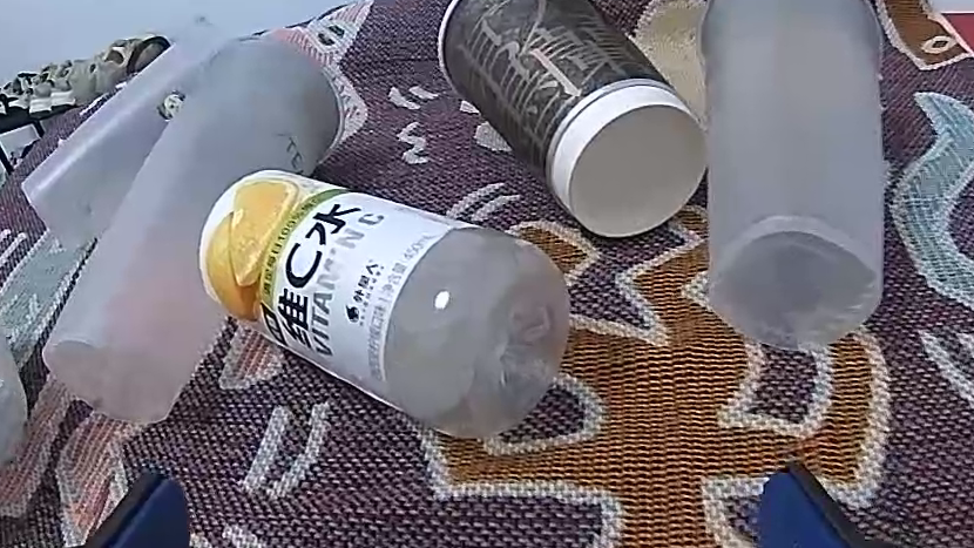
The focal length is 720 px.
Tell me the width of the yellow lemon label in the real world. No need to be exact. Don't use digits.

six centimetres

